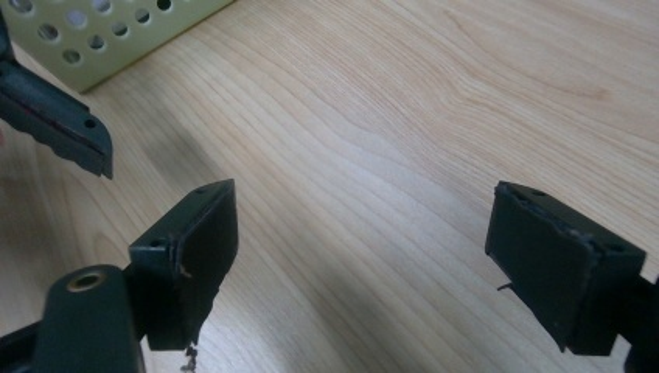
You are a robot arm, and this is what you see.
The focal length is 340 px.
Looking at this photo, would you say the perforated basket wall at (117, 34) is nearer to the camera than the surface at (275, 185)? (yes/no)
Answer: No.
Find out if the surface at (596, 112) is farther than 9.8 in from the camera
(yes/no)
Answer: No.
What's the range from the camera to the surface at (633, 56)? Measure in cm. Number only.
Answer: 17.3
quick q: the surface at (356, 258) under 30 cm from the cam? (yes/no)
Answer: Yes.
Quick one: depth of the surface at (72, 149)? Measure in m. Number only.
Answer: 0.115
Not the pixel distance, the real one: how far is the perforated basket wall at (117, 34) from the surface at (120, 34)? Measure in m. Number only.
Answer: 0.003
